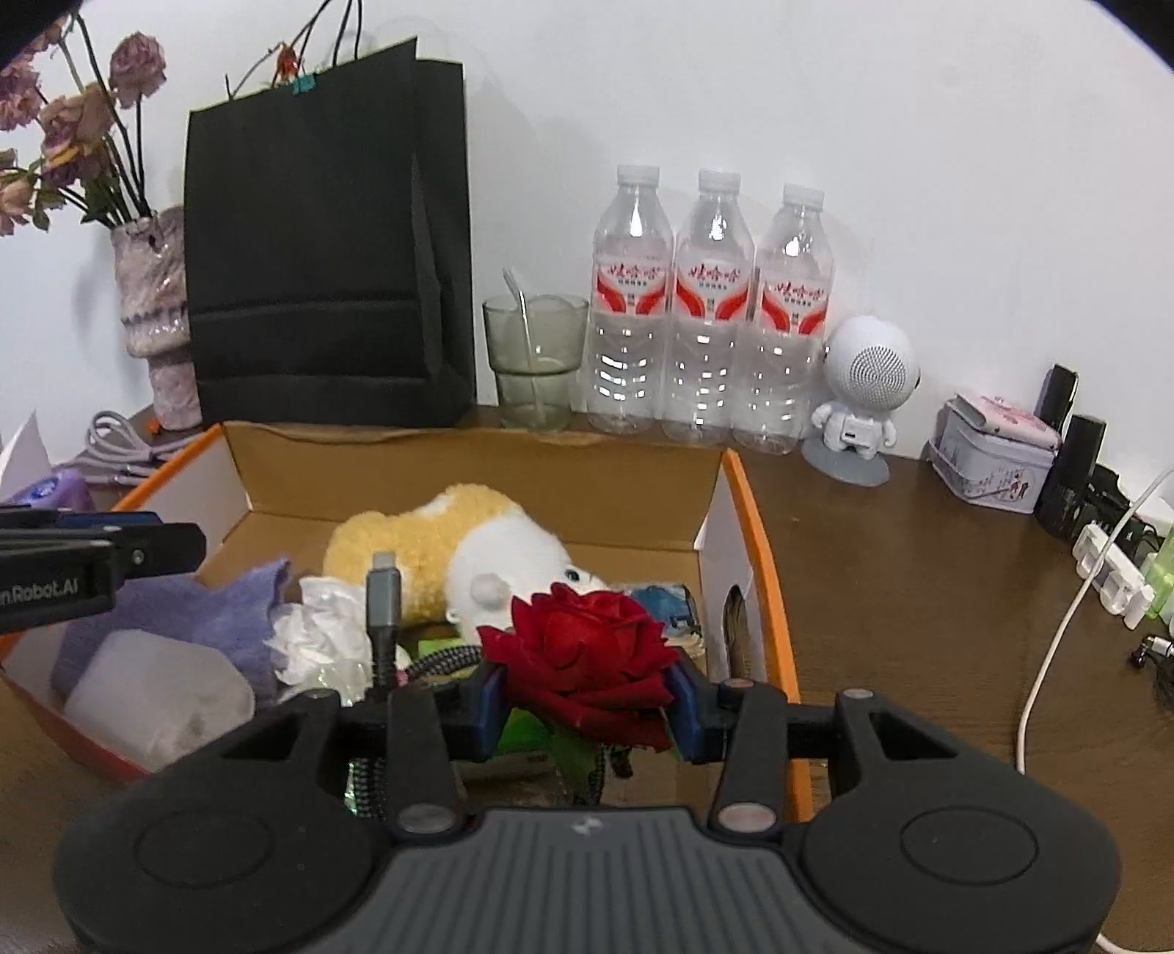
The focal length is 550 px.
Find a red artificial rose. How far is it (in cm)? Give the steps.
Position in the image: (585, 660)
Edges: (483, 648), (662, 675)
Span in pixels = sqrt((662 - 483)^2 + (675 - 648)^2) = 181 px
Actual span: about 4.2 cm
Depth = focal length * actual span / span in pixels = 550 * 4.2 / 181 = 12.8 cm
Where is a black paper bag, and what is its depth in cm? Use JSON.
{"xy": [323, 200], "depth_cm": 32.0}
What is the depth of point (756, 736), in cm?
7.7
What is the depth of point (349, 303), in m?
0.362
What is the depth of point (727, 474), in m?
0.272
